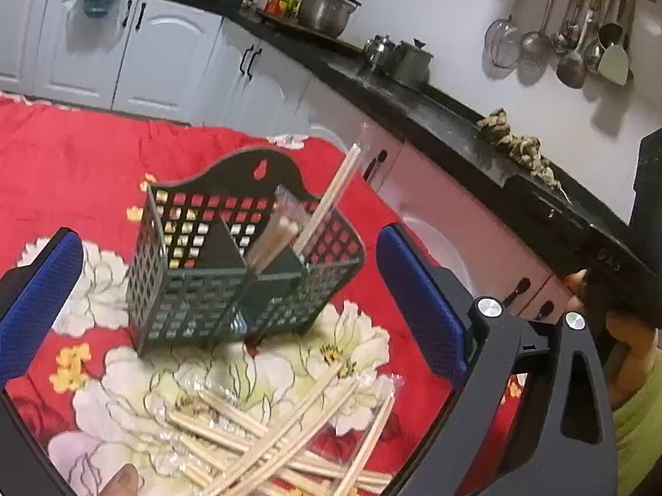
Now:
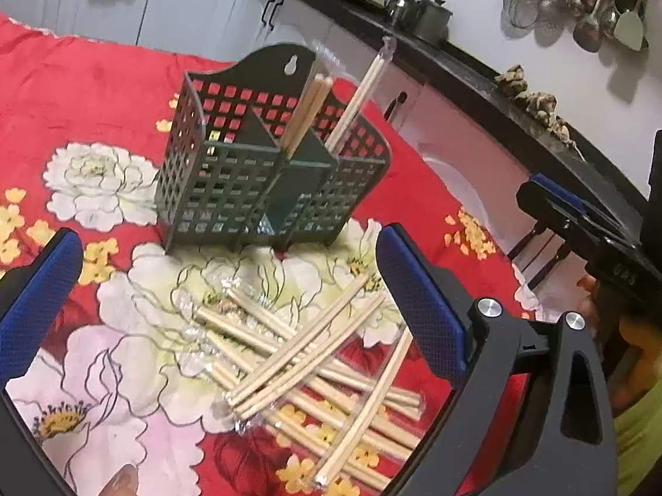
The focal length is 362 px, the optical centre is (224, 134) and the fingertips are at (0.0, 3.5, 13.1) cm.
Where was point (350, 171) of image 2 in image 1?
[321, 275]
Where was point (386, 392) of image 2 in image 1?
[358, 475]
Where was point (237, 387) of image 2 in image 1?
[210, 485]
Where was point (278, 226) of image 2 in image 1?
[251, 322]
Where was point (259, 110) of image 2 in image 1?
[228, 215]
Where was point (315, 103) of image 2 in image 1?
[282, 239]
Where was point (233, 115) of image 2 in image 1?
[200, 222]
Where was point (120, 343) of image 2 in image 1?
[98, 449]
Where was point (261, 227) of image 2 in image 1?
[234, 323]
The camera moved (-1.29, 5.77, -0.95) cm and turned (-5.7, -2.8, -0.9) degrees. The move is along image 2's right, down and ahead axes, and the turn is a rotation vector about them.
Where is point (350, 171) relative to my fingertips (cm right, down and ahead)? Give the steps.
In image 1: (321, 275)
Lens distortion: too large to triangulate
Depth ~ 28.7 cm
Right of the camera ~ 10.5 cm
Down from the camera ~ 3.1 cm
Offset = (right, down, depth) - fingertips = (10.5, 3.1, 28.7) - (0.0, 3.5, 13.1) = (10.5, -0.4, 15.6) cm
If I closed now, would that point be between the fingertips? no
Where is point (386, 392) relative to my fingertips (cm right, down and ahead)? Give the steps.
In image 1: (358, 475)
Lens distortion: too large to triangulate
Depth ~ 19.2 cm
Right of the camera ~ 11.8 cm
Down from the camera ~ 18.8 cm
Offset = (right, down, depth) - fingertips = (11.8, 18.8, 19.2) - (0.0, 3.5, 13.1) = (11.8, 15.3, 6.1) cm
If I closed now, would that point be between the fingertips? no
